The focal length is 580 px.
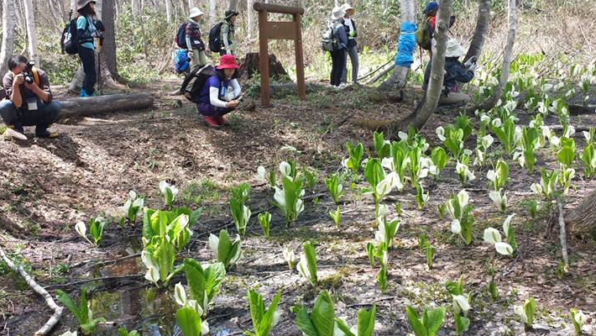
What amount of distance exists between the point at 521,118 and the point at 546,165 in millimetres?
2513

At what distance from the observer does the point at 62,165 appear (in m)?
5.38

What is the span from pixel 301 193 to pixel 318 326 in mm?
2111

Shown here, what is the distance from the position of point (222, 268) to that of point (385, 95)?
234 inches

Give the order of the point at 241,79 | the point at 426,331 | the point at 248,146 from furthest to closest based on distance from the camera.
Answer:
1. the point at 241,79
2. the point at 248,146
3. the point at 426,331

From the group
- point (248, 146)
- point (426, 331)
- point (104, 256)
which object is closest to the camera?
point (426, 331)

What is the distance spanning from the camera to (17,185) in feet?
15.6

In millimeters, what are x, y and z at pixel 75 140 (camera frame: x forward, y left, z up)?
(5861, 2292, 281)

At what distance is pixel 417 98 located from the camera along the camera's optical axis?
857 cm

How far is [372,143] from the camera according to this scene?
6832 mm

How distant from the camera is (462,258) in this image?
3.52 meters

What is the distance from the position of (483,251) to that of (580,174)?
75.3 inches

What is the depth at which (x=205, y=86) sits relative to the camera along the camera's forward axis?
6.57m

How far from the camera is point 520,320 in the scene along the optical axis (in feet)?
9.19

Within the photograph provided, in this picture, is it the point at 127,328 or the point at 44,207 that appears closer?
the point at 127,328

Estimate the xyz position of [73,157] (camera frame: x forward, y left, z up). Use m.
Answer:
(5.57, 2.19, 0.10)

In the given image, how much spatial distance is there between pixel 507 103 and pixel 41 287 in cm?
535

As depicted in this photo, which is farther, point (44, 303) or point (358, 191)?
point (358, 191)

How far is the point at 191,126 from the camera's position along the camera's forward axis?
6.68 meters

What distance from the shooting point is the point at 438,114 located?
7.91 meters

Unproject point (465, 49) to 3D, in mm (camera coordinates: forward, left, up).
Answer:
(13273, -3851, 2718)

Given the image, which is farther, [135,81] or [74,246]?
[135,81]

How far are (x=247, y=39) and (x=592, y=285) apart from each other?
46.9ft
